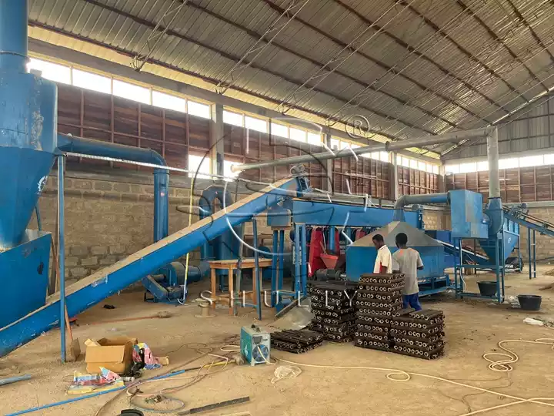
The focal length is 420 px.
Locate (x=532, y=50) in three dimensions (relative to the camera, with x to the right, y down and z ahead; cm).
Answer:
(1185, -731, 1942)

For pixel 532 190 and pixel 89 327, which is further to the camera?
pixel 532 190

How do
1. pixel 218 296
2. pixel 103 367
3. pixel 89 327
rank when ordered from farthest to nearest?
pixel 218 296, pixel 89 327, pixel 103 367

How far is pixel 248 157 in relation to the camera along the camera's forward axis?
53.3 feet

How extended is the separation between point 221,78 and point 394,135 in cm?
1176

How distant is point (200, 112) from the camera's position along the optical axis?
49.1 feet

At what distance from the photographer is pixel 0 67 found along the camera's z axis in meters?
4.80

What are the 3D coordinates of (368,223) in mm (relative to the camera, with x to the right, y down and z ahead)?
(2208, 363, 10125)

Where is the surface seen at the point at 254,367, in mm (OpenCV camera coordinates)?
(-274, 1921, 5055)

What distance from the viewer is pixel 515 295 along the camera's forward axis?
11.2 metres

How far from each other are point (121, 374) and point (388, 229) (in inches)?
263

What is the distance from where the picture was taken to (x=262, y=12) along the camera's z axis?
1249cm

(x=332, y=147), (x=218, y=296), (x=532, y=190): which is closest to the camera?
(x=218, y=296)

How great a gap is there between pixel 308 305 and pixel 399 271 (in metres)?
1.71

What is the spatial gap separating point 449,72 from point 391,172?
22.6 ft

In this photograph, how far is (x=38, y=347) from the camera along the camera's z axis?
20.2 ft

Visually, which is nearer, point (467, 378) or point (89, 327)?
point (467, 378)

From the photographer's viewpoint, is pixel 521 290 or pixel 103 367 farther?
pixel 521 290

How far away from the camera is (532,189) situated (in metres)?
24.5

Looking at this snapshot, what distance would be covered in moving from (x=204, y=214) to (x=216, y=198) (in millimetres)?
636

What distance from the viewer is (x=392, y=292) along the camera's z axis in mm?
5762

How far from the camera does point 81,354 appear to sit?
563cm

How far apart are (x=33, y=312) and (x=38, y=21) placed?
8766 mm
